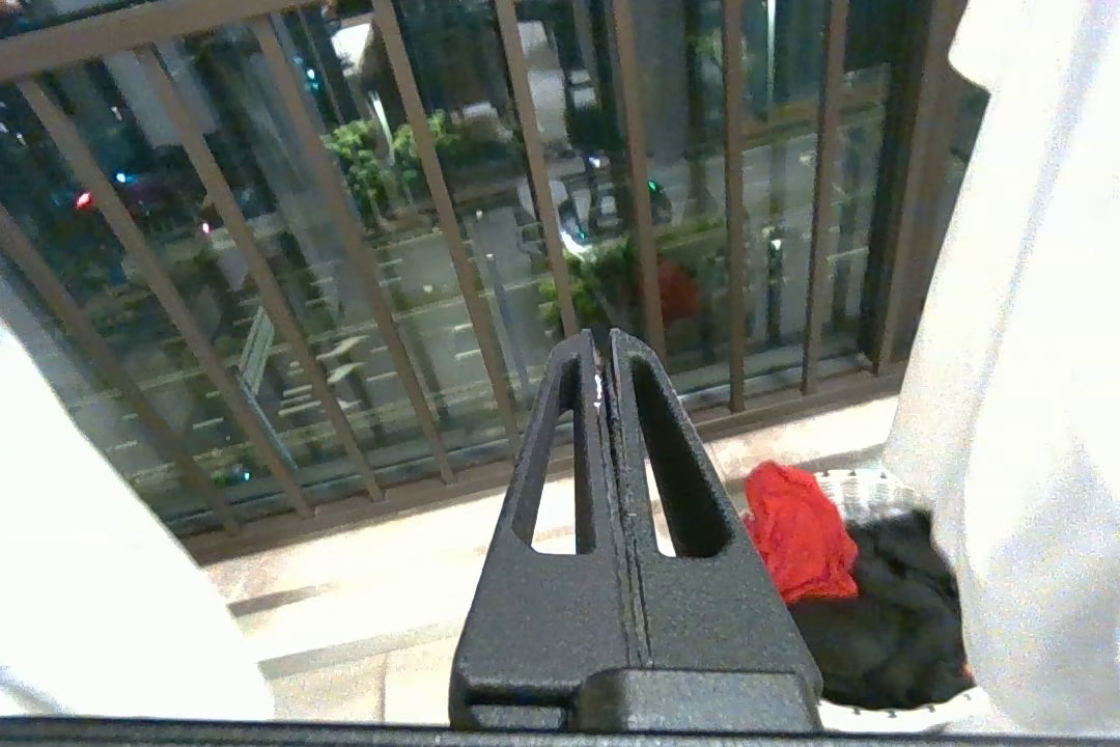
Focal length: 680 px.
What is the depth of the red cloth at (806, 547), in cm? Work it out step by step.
Physical span: about 19.1 cm
Opposite edges: (763, 463), (833, 598)
Span in the image = sqrt((833 - 763)^2 + (598 - 463)^2) = 152 px
Distance = focal length * physical span / span in the image = 680 * 19.1 / 152 = 85.4 cm
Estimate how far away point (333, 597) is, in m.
1.15
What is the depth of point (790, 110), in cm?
87.9
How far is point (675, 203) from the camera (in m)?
0.93
